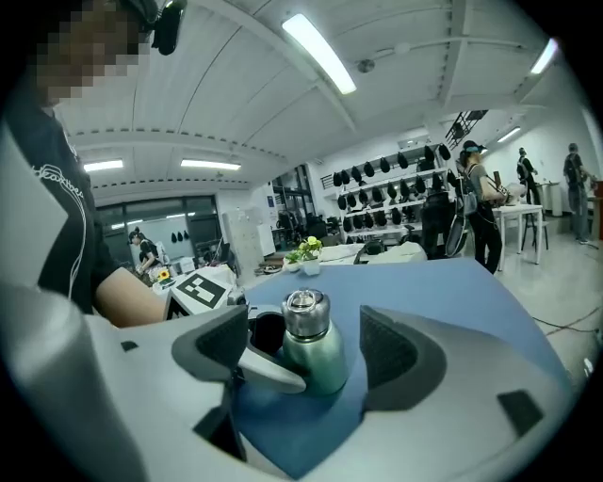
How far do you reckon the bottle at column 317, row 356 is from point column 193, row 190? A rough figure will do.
456 cm.
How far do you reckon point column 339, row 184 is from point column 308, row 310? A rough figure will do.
257 cm.
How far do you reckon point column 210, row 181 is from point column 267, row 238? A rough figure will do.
249 cm.
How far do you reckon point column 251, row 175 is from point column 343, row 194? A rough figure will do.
306 cm.
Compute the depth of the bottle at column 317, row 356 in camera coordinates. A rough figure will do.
12 cm.
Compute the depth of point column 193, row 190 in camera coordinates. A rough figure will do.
325 cm.
